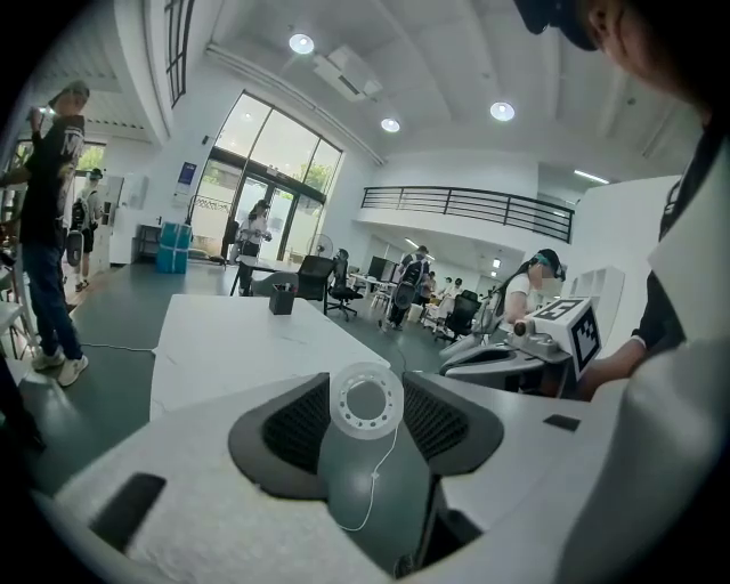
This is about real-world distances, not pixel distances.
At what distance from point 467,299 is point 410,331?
1322 mm

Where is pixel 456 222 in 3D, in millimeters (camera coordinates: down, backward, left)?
(-1701, -3924, -2350)

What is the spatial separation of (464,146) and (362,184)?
11.812 feet

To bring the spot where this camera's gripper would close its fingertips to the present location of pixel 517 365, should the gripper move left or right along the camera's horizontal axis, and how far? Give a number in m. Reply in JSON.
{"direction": "right", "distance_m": 0.142}

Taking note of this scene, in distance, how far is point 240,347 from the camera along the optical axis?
0.456 metres

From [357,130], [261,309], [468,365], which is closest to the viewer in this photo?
[468,365]

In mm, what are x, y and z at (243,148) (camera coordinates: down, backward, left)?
(-3472, -2991, 2976)

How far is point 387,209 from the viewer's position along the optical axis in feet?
17.228

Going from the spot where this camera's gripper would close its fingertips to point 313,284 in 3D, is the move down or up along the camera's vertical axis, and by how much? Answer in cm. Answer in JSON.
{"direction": "up", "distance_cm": 11.8}

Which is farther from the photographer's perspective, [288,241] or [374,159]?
[374,159]

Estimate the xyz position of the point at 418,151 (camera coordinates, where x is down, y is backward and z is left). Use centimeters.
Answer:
(-453.2, -459.7, -174.6)

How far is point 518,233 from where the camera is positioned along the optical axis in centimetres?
299.0

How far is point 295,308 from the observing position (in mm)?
881

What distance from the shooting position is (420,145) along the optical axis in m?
4.344

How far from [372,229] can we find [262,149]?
14.884 ft

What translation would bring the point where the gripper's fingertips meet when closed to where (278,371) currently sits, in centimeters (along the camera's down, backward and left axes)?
(17.7, -31.9, 24.9)

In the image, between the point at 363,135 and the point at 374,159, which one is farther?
the point at 374,159

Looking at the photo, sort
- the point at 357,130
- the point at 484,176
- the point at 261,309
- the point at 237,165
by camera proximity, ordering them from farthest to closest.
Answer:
the point at 357,130 → the point at 484,176 → the point at 237,165 → the point at 261,309

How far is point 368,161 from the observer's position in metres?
5.547

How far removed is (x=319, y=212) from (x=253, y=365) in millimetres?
5750

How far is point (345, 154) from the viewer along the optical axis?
4.813m

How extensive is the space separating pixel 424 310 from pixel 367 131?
5899 mm

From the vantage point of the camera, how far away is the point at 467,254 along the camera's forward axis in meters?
5.015

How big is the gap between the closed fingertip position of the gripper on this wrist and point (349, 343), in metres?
0.626

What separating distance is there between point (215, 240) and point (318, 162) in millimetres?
3795

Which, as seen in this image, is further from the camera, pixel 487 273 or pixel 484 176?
pixel 487 273

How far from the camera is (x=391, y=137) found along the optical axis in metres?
4.470
